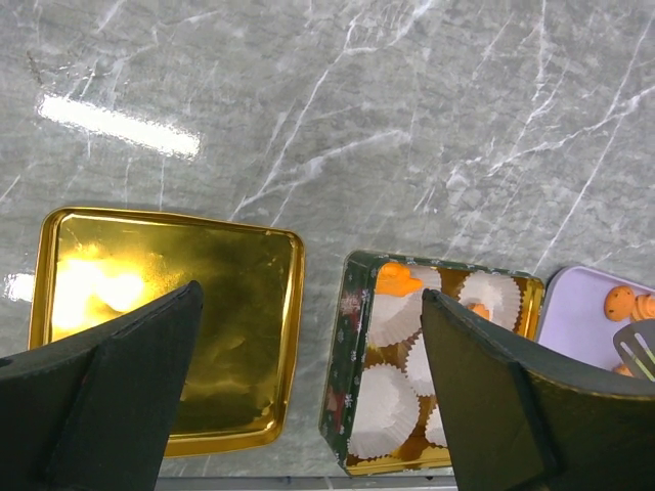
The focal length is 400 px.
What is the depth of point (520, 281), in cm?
35.7
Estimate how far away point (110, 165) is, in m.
0.270
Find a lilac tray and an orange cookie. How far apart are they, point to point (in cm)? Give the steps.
Lilac tray: pixel (576, 329), depth ≈ 44.2 cm
Orange cookie: pixel (619, 301), depth ≈ 45.4 cm
Offset in the image plane ≈ 6.5 cm
Depth offset = 45.4 - 44.2 = 1.2 cm
Straight-line distance = √(offset in the image plane² + depth offset²) = √(6.5² + 1.2²) = 6.6 cm
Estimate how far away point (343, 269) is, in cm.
33.8
